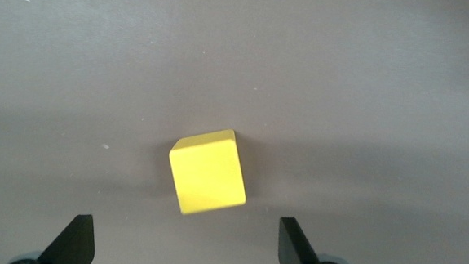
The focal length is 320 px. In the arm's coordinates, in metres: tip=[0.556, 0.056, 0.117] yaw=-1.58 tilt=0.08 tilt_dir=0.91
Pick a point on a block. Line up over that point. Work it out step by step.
Block: at (208, 172)
Going straight down, the gripper lands at: (200, 184)
Error right in the picture ~ 0.006 m
Error up in the picture ~ 0.009 m
Picture right, in the arm's axes = (cos(yaw), sin(yaw)) = (cos(-1.58), sin(-1.58)) = (-0.009, -1.000)
Picture up, in the arm's axes = (-sin(yaw), cos(yaw)) = (1.000, -0.009)
Move = error right * picture right + error up * picture up = 0.006 * (-0.009, -1.000) + 0.009 * (1.000, -0.009) = (0.009, -0.006) m
Target = tip + move = (0.556, 0.056) + (0.009, -0.006) = (0.565, 0.050) m
Distance to move = sqrt(0.009**2 + (-0.006)**2) = 0.011 m
Already lined up (within 0.02 m)? 0.011 < 0.02, so yes
